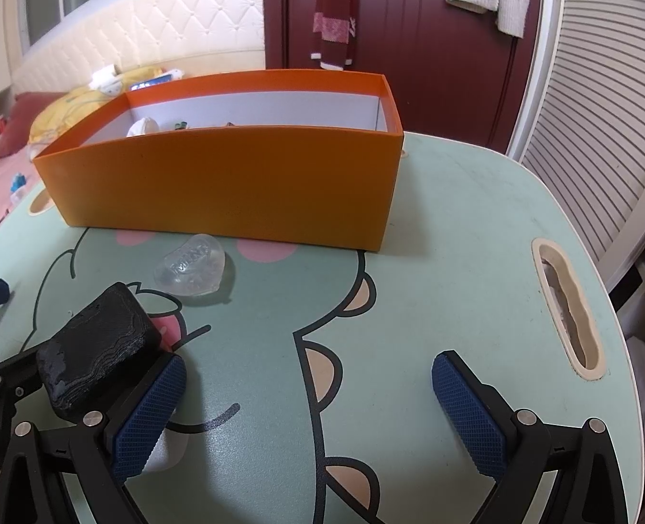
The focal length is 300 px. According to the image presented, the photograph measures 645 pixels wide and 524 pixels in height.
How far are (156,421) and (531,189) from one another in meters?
0.314

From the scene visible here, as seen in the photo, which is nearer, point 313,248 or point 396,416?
point 396,416

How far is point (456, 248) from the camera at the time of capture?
16.3cm

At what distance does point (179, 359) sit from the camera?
10.2cm

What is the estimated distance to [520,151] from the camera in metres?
0.710

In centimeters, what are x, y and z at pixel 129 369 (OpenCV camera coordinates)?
(-7.0, 3.9, 8.6)

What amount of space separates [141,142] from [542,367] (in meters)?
0.224

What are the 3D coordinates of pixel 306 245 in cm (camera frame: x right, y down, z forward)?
(-0.9, -0.9, 15.9)

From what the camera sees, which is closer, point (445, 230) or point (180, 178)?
point (180, 178)

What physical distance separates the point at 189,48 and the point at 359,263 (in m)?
1.039

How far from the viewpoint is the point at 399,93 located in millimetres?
753

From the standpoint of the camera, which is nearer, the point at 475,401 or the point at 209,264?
the point at 475,401

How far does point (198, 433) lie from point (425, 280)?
0.414 ft

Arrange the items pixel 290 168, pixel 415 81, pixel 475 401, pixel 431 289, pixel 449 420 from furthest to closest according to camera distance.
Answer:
pixel 415 81 → pixel 431 289 → pixel 290 168 → pixel 449 420 → pixel 475 401

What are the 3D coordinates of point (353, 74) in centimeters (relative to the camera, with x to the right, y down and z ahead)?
(2.5, -14.0, 18.8)

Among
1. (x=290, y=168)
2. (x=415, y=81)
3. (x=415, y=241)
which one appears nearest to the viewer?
(x=290, y=168)

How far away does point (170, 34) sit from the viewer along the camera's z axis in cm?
69.0

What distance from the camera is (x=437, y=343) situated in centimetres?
12.2

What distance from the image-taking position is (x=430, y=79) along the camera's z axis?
69.7cm

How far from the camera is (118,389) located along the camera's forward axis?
8.3 centimetres

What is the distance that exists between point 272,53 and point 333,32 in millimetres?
229

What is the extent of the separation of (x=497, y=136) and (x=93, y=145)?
972 mm

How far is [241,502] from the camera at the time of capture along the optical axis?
2.95 inches
